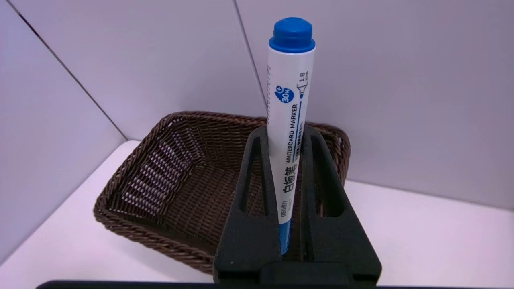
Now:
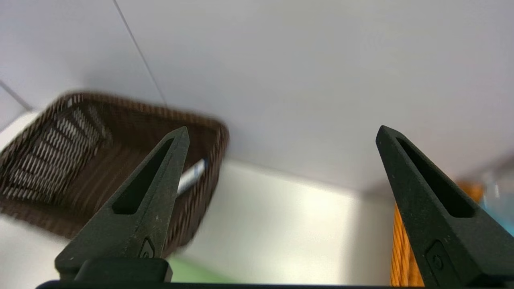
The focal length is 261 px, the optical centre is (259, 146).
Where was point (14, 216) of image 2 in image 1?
[130, 237]
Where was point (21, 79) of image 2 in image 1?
[125, 108]
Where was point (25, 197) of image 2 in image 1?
[135, 218]
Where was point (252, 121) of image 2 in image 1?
[375, 126]
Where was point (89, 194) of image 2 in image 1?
[188, 216]
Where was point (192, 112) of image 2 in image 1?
hidden
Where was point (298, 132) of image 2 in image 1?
[439, 134]
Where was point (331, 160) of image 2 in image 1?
[482, 169]
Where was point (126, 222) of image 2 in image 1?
on the gripper
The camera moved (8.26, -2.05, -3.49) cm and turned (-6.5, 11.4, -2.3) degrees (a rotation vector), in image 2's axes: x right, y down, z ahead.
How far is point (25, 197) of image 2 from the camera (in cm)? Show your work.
Match in image 1: (135, 218)
Lens distortion: small
Corrected for the turn = (135, 218) rotated by (6.5, -11.4, 2.3) degrees = (65, 187)
Parallax in x = 65 - 25 = 40 px
Pixels from centre = 65 - 259 = -194 px
Depth = (focal length * move right - pixels from centre * move ahead) / parallax = (261 * 8.26 - (-194) * (-3.49)) / 40 = (2155.86 - 677.06) / 40 = 1478.8 / 40 = 37.0 cm
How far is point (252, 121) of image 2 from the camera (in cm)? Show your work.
Match in image 1: (375, 126)
Lens distortion: small
Corrected for the turn = (375, 126) rotated by (6.5, -11.4, 2.3) degrees = (319, 101)
Parallax in x = 319 - 252 = 67 px
Pixels from centre = 319 - 259 = 60 px
Depth = (focal length * move right - pixels from centre * move ahead) / parallax = (261 * 8.26 - 60 * (-3.49)) / 67 = (2155.86 - (-209.4)) / 67 = 2365.26 / 67 = 35.3 cm
